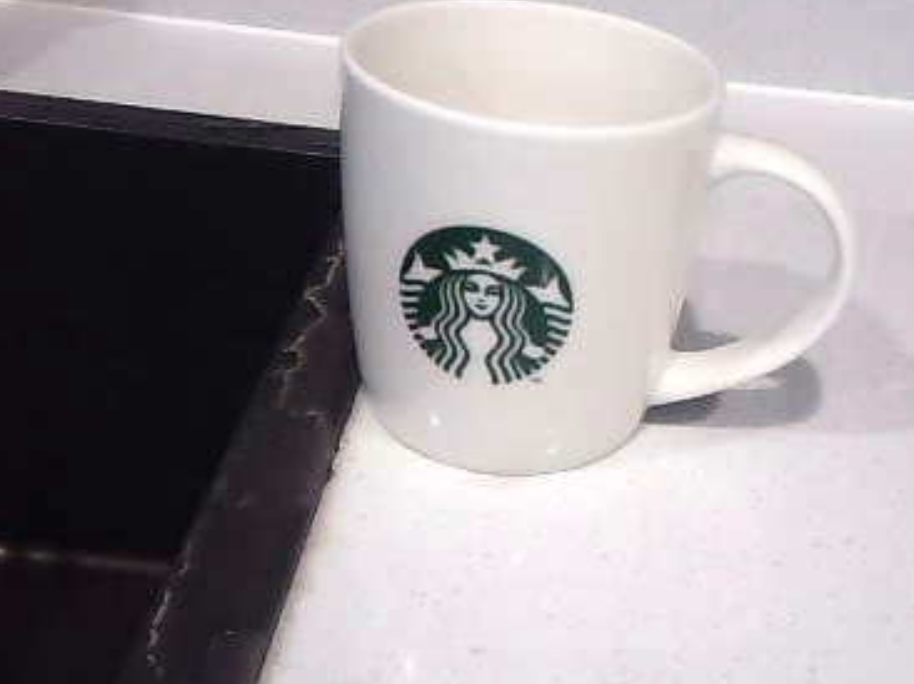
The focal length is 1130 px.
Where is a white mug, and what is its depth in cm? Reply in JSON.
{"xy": [533, 146], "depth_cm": 22.5}
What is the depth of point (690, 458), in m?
0.29
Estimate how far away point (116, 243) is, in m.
0.43
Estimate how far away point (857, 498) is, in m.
0.28
